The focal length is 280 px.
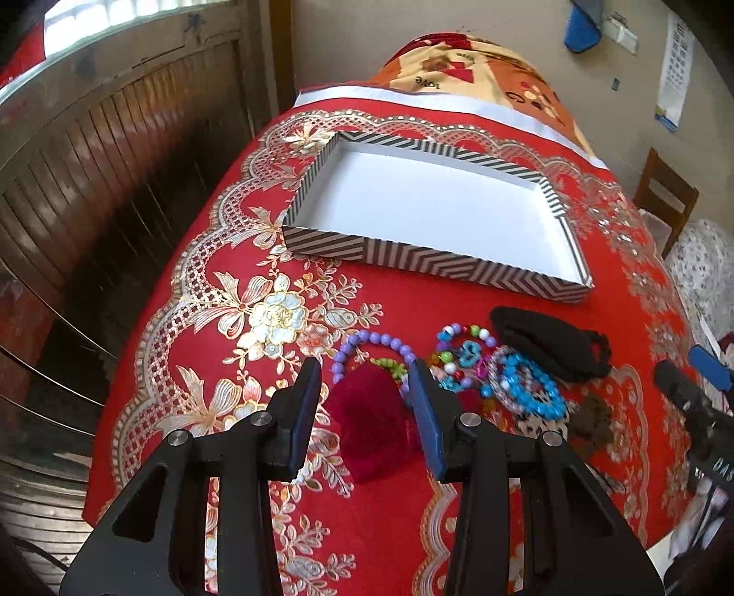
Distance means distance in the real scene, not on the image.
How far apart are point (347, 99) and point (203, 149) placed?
0.294m

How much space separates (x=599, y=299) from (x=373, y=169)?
1.148ft

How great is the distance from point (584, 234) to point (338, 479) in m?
0.458

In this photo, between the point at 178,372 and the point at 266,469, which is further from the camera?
the point at 178,372

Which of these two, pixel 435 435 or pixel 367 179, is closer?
pixel 435 435

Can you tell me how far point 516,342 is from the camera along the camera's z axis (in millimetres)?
199

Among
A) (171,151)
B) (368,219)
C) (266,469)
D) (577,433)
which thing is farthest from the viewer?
(171,151)

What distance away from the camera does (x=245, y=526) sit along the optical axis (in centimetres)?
4.1

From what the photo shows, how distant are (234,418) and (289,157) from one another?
36.8 cm

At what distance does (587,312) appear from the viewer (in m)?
0.254

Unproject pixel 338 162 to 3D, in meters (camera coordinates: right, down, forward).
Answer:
(-0.034, -0.195, 0.364)

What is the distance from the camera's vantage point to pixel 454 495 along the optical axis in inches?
6.41

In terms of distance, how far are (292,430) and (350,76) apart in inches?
35.34

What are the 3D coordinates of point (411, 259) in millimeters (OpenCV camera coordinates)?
(43, -37, 250)

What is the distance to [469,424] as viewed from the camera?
0.244ft

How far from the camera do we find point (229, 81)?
1.405 ft

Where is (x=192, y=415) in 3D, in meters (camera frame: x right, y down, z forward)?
(-0.137, 0.093, 0.185)

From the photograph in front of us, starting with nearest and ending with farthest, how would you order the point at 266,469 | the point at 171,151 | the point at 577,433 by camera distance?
1. the point at 266,469
2. the point at 577,433
3. the point at 171,151

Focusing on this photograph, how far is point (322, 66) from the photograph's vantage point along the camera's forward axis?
61.3 cm

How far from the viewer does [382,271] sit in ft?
0.878

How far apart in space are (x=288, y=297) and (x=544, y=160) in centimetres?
51.4

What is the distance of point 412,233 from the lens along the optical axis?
0.296 metres
